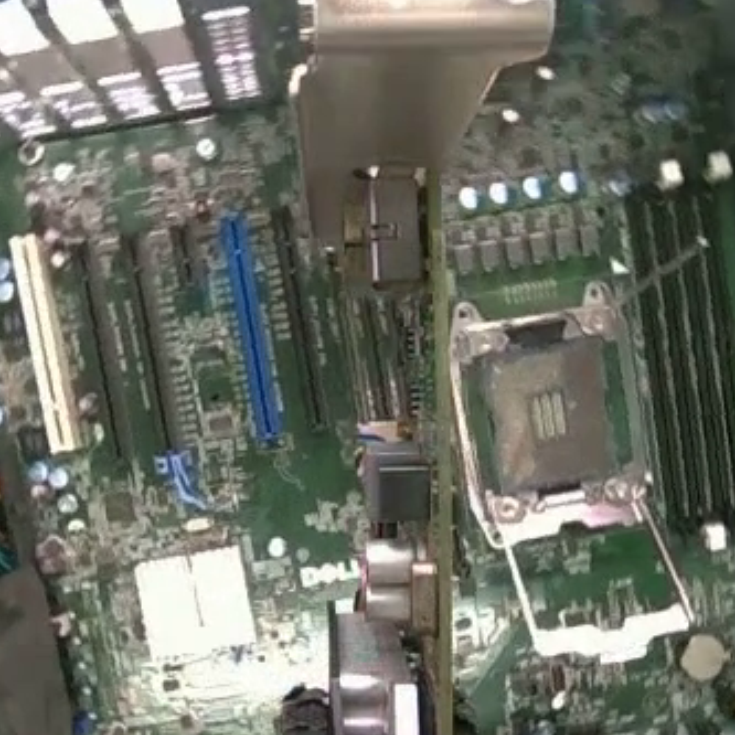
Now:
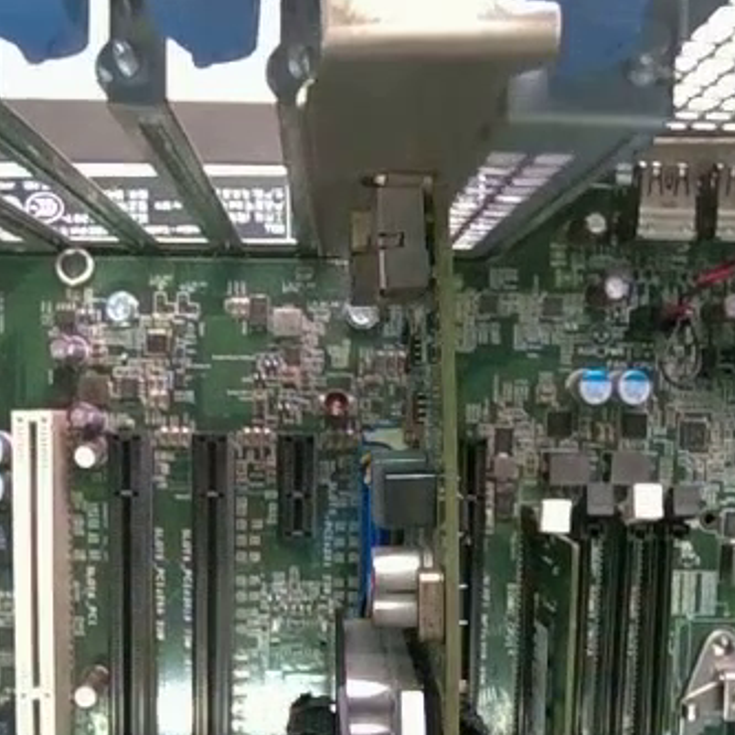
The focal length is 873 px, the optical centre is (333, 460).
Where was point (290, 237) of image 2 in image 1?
[155, 111]
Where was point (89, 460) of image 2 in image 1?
[60, 261]
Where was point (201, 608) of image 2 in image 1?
[145, 346]
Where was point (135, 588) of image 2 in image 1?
[103, 340]
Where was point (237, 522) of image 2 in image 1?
[156, 290]
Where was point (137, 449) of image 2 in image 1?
[88, 253]
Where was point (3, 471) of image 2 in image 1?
[11, 280]
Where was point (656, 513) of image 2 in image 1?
hidden
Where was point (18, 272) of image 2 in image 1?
out of view
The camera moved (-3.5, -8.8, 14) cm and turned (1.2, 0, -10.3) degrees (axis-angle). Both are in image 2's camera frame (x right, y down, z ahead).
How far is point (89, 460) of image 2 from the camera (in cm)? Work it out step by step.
Same point in image 1: (60, 261)
Lens distortion: small
Without the rotation = (60, 261) rotated by (-1.2, 0, 10.3) degrees = (100, 235)
Shift in y = 235 - 460 = -225 px
Pixels from centre = 235 - 460 = -225 px
Depth = (focal length * move down - pixels from centre * move ahead) / shift = (873 * (-8.8) - (-225) * 14) / (-225) = (-7682.4 - (-3150)) / (-225) = -4532.4 / (-225) = 20.1 cm
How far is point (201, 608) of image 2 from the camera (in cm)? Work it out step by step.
Same point in image 1: (145, 346)
Lens distortion: small
Without the rotation = (145, 346) rotated by (-1.2, 0, 10.3) degrees = (167, 333)
Shift in y = 333 - 608 = -275 px
Pixels from centre = 333 - 460 = -127 px
Depth = (focal length * move down - pixels from centre * move ahead) / shift = (873 * (-8.8) - (-127) * 14) / (-275) = (-7682.4 - (-1778)) / (-275) = -5904.4 / (-275) = 21.5 cm
